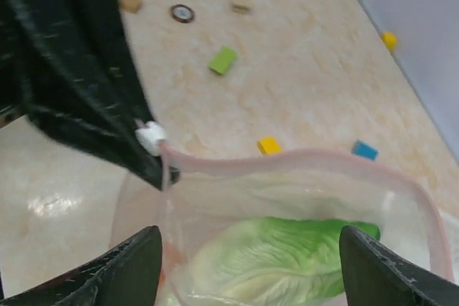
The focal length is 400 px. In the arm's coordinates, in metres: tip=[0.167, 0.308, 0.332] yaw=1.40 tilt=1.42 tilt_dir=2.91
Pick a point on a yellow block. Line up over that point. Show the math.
Yellow block: at (267, 143)
Where the gripper would land: (194, 295)
Error right in the image ≈ 0.132 m
Error up in the image ≈ 0.278 m
Image right, in the arm's axes = (cos(yaw), sin(yaw)) = (cos(1.40), sin(1.40)) = (0.170, 0.985)
Image up, in the arm's axes = (-sin(yaw), cos(yaw)) = (-0.985, 0.170)
Move = error right * image right + error up * image up = 0.132 * (0.170, 0.985) + 0.278 * (-0.985, 0.170) = (-0.251, 0.177) m
Target = tip + move = (0.167, 0.308) + (-0.251, 0.177) = (-0.084, 0.485) m
Length of the move = sqrt((-0.251)^2 + 0.177^2) = 0.307 m
Lined up to begin with (within 0.02 m)? 0.307 >= 0.02, so no
